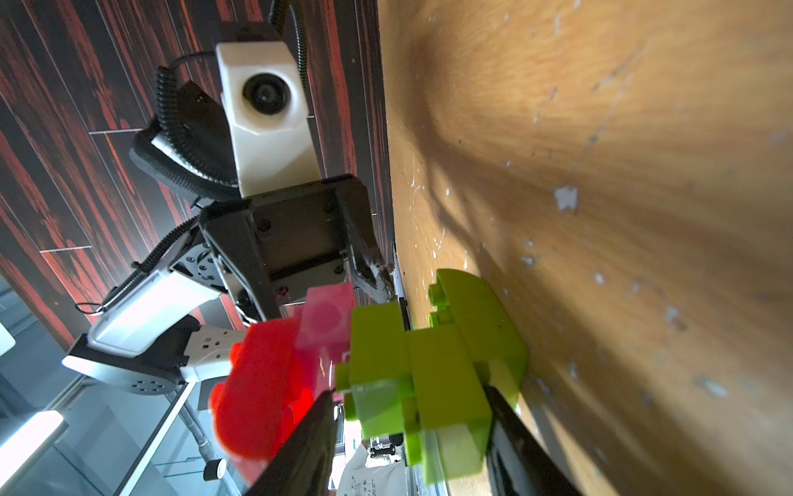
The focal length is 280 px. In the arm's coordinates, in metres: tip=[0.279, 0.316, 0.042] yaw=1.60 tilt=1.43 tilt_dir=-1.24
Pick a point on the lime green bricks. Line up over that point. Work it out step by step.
Lime green bricks: at (411, 368)
Spot straight below the gripper: (511, 386)
Error right in the picture ≈ -0.001 m
Error up in the picture ≈ 0.021 m
Picture right, in the arm's axes = (cos(yaw), sin(yaw)) = (cos(1.60), sin(1.60)) = (-0.029, 1.000)
Picture up, in the arm's axes = (-sin(yaw), cos(yaw)) = (-1.000, -0.029)
Move = error right × picture right + error up × picture up = -0.001 × (-0.029, 1.000) + 0.021 × (-1.000, -0.029) = (-0.021, -0.002) m
New position = tip + move = (0.279, 0.316) + (-0.021, -0.002) = (0.258, 0.314) m
Distance to move = √((-0.021)² + (-0.002)²) = 0.021 m
Lined up before moving (within 0.02 m)? 0.021 ≥ 0.02, so no
